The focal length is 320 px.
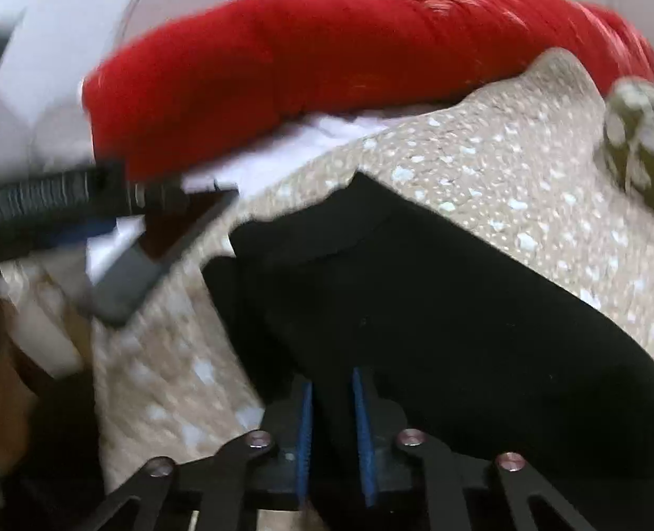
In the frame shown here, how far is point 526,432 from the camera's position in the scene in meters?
0.095

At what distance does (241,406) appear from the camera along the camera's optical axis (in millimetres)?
138

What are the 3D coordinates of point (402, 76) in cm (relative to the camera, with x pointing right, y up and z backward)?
(9.0, 23.0, -33.9)

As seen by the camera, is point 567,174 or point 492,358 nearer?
point 492,358

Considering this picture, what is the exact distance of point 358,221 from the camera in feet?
0.608

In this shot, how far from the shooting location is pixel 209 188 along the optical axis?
28.6cm

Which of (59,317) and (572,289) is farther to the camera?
(59,317)

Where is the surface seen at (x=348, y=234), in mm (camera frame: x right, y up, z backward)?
(12, 17, -179)

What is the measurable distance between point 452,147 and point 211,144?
0.833 feet

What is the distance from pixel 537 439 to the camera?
0.301ft

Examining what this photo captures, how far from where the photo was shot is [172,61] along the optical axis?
0.841 feet

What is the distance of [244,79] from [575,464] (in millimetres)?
385

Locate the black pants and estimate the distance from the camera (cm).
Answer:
(455, 320), 13.3 cm

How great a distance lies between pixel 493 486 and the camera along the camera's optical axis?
0.056 m

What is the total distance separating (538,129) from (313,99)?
28.2cm

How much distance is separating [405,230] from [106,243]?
271 millimetres

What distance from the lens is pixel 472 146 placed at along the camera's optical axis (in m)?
0.291

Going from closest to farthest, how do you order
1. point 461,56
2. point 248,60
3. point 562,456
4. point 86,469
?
point 562,456 < point 86,469 < point 248,60 < point 461,56
